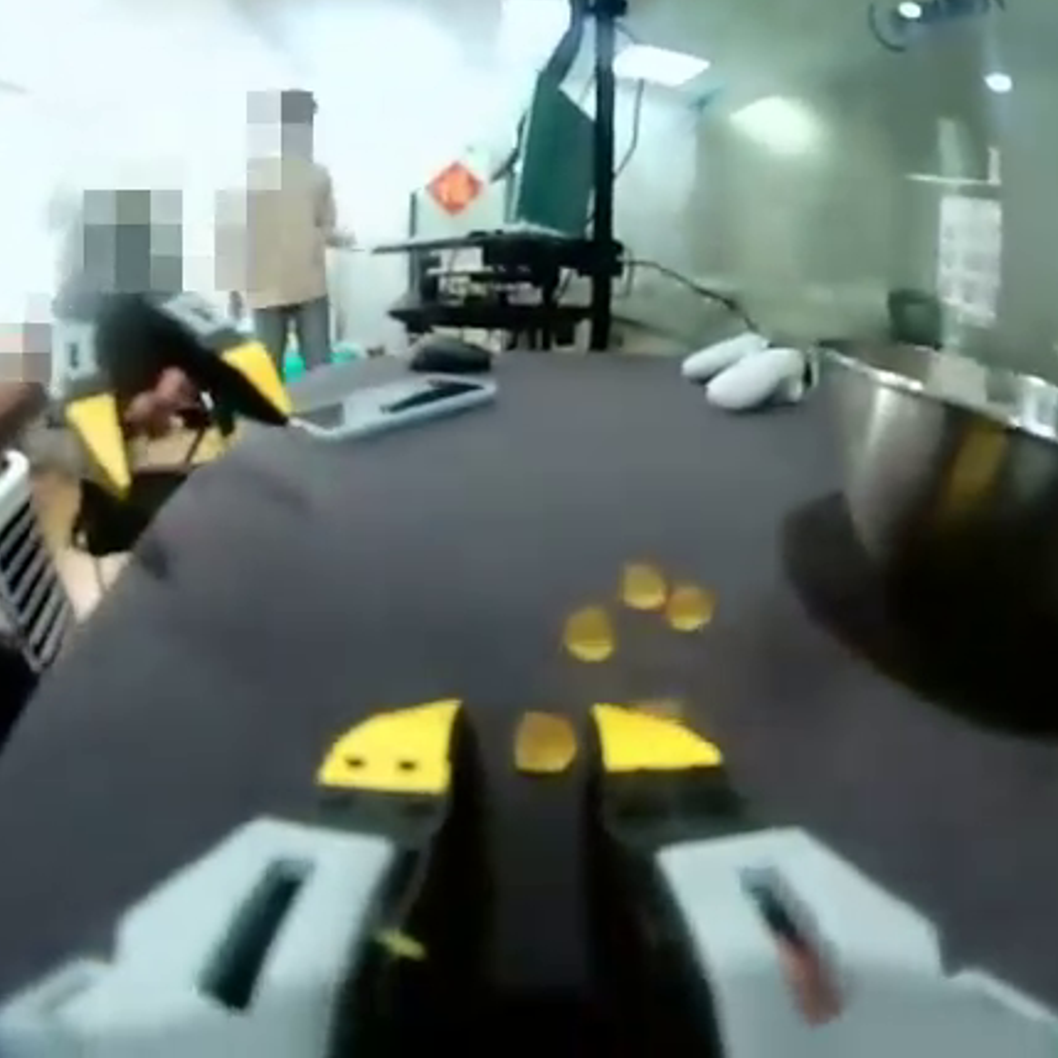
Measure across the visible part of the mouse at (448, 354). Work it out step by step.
True size ≈ 8.5 cm
Endpoints: (416, 352), (492, 358)
Size in the image = √((492 − 416)² + (358 − 352)²) = 76 px
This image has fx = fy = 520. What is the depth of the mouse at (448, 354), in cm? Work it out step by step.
Depth = focal length × true size ÷ size in the image = 520 × 8.5 ÷ 76 = 58.2 cm
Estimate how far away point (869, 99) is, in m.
0.450
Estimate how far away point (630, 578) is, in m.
0.186
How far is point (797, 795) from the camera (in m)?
0.094
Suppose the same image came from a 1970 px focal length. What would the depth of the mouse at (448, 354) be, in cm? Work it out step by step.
Depth = focal length × true size ÷ size in the image = 1970 × 8.5 ÷ 76 = 220.3 cm
